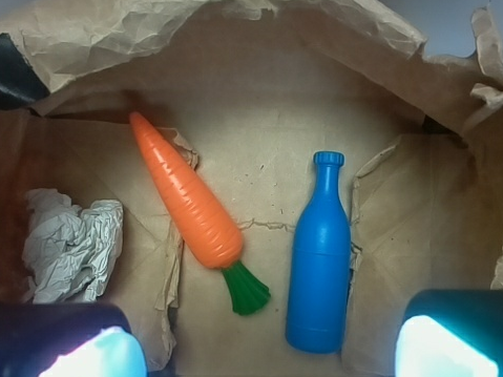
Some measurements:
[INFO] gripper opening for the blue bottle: 3.1 cm
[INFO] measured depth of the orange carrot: 18.3 cm
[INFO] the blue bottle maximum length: 11.0 cm
